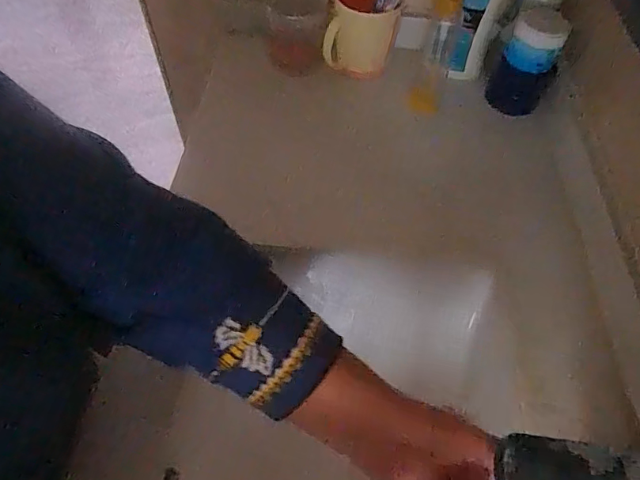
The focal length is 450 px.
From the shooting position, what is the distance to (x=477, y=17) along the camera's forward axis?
1.880ft

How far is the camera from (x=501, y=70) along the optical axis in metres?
0.568

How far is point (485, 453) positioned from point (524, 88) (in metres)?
0.453

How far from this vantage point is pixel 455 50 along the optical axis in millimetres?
647

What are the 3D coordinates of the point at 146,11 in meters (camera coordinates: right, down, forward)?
(-0.260, -0.344, 0.672)

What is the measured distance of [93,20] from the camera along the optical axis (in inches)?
28.58

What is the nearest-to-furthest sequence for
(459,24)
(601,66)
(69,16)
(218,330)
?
(218,330), (601,66), (459,24), (69,16)

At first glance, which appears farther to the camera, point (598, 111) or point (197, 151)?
point (197, 151)

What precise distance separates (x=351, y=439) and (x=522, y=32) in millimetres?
501

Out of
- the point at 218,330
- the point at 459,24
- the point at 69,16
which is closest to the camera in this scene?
the point at 218,330

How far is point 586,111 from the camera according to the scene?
1.737ft

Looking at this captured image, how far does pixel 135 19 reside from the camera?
2.274 feet

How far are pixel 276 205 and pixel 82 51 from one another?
0.422 m

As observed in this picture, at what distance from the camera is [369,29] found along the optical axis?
0.548 m

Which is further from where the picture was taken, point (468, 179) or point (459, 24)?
point (468, 179)

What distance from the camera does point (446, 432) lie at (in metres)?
0.309

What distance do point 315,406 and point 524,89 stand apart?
18.87 inches

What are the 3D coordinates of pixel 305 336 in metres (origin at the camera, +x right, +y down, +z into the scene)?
(-0.009, 0.066, 0.310)

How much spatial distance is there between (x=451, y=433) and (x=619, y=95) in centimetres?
43.6

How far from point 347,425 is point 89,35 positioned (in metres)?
0.750

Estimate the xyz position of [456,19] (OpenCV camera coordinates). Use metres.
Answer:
(0.184, -0.296, 0.587)

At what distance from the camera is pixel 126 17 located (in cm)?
69.7

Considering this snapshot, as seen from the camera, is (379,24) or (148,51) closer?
(379,24)
